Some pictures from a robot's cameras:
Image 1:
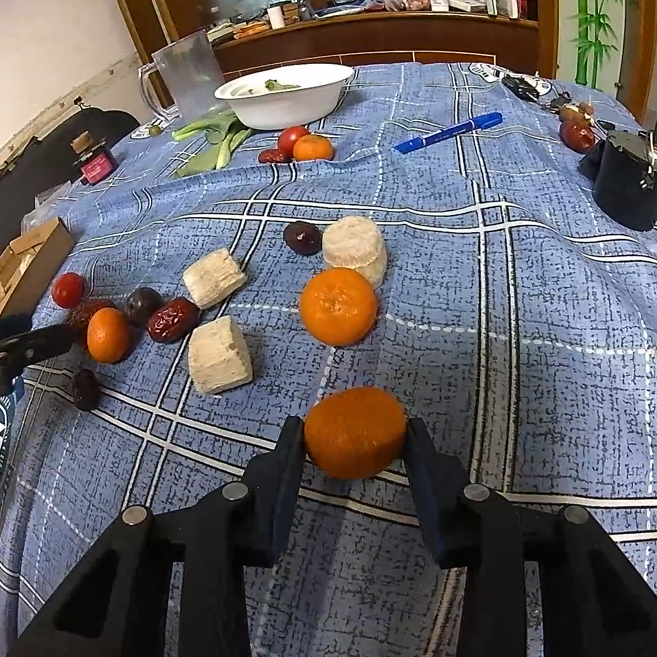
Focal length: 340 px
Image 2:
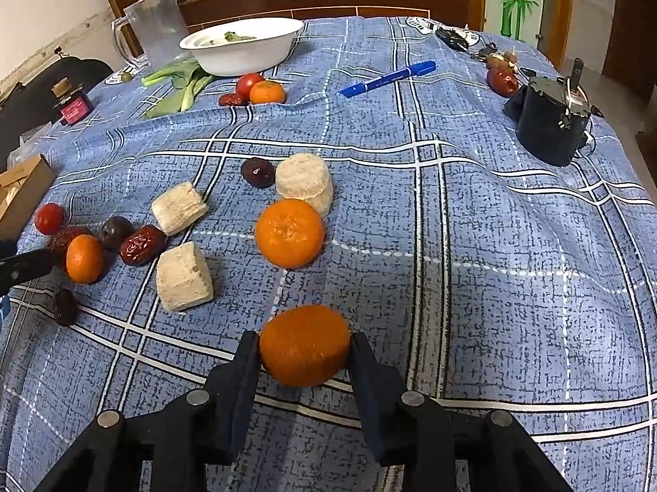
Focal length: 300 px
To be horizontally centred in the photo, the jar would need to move right.
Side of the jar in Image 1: left.
